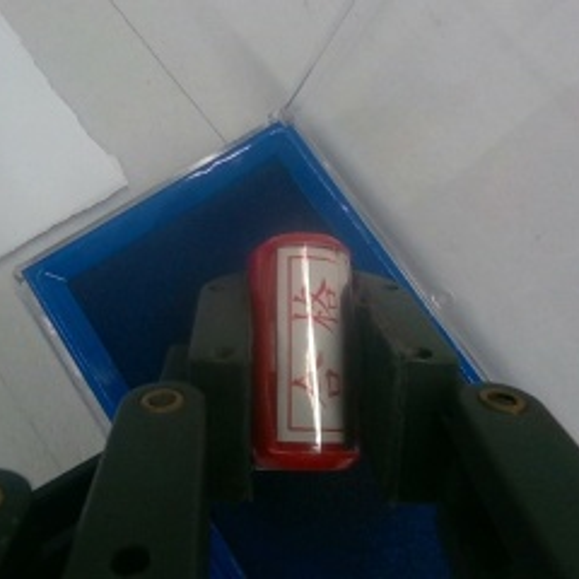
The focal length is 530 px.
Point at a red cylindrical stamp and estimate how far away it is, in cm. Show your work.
Location: (300, 271)
Edge pixels: (299, 234), (305, 468)
Size in pixels = √((305 − 299)² + (468 − 234)²) = 234 px
Actual size ≈ 4.1 cm
Depth = focal length × actual size / size in pixels = 530 × 4.1 / 234 = 9.3 cm
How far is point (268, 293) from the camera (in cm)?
9.5
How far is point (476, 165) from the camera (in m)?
0.17
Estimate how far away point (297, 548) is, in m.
0.12
